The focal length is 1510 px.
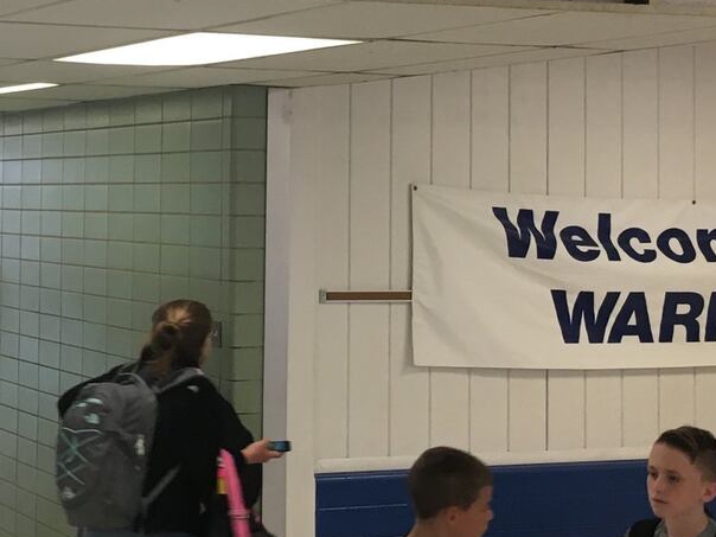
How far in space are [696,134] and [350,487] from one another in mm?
2421

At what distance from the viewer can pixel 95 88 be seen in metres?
6.48

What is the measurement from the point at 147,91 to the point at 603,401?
8.18 feet

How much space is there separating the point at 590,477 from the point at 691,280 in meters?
1.06

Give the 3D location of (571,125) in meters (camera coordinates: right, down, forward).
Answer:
(0.95, -0.65, 7.04)

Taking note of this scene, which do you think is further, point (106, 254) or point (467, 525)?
point (106, 254)

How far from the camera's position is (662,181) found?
7.27m

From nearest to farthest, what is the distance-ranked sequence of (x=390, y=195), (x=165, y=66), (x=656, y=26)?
(x=656, y=26) < (x=165, y=66) < (x=390, y=195)

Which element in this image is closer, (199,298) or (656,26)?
(656,26)

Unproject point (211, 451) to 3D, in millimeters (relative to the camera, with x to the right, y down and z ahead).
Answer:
(-452, 566, 4660)

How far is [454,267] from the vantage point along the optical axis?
668 cm

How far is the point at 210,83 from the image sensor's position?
6184 mm

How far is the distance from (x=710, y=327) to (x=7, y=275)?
145 inches

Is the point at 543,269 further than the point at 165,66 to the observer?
Yes

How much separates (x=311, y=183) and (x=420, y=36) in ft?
6.10

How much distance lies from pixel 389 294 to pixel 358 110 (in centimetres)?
79

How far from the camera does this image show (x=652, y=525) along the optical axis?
3.88 m

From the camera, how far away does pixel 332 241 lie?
6.41 metres

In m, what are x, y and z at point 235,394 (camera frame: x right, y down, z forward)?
(-0.50, 0.51, 6.18)

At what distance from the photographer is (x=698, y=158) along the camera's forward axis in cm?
737

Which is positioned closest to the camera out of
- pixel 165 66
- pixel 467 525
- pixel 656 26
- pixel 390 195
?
pixel 467 525

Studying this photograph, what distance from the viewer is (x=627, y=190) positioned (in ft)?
23.6

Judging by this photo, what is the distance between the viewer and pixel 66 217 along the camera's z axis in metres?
7.66
